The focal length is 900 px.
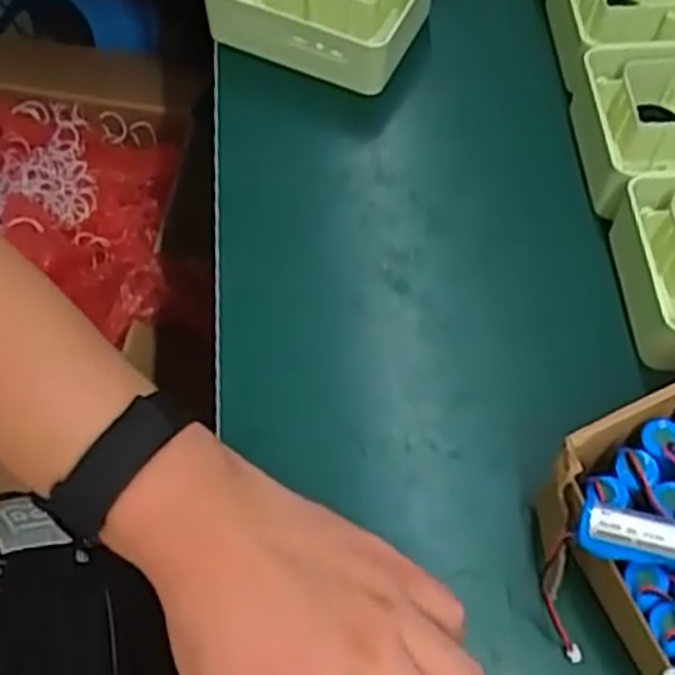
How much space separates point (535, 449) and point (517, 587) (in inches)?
2.96

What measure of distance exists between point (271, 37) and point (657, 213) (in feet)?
0.92

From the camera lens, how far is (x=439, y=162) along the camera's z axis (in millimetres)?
610

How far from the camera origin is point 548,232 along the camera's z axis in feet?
1.92

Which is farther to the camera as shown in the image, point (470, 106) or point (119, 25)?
point (119, 25)

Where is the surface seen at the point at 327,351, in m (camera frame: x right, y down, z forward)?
(-0.006, 0.008, 0.515)

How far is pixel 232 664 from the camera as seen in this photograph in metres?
0.36

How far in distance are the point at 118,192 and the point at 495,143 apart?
0.56 metres

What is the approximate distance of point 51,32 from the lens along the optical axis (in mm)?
1296

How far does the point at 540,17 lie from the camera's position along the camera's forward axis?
2.202ft

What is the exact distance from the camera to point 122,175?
1060mm

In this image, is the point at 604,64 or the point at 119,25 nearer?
the point at 604,64

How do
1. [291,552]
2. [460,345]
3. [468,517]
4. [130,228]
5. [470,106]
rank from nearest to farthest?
[291,552]
[468,517]
[460,345]
[470,106]
[130,228]

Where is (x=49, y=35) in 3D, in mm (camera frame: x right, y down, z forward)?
(-435, -456, 1303)

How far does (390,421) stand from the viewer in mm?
500

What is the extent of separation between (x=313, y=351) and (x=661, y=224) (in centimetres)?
21.6

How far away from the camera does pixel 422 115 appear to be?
2.108 feet

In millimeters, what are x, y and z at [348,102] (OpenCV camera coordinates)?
(8, -166, 624)

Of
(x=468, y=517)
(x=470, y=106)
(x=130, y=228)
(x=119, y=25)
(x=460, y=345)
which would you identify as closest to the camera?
(x=468, y=517)

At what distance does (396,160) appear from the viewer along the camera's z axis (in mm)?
604

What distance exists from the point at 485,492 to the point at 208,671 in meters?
0.19

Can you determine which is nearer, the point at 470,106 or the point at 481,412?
the point at 481,412

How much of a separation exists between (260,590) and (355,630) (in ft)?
0.14
